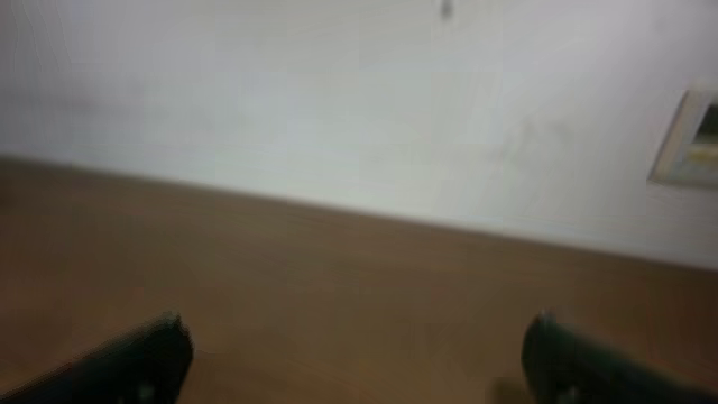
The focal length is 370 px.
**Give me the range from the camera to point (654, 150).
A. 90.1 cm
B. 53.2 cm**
B

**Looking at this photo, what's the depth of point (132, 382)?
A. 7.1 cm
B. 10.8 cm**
A

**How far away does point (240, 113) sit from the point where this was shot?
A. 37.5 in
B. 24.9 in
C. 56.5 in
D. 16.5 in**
B

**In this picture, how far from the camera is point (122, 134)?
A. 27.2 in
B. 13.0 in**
A

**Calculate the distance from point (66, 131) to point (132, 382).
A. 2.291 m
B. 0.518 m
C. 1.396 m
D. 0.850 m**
D

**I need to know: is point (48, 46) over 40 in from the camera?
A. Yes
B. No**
B

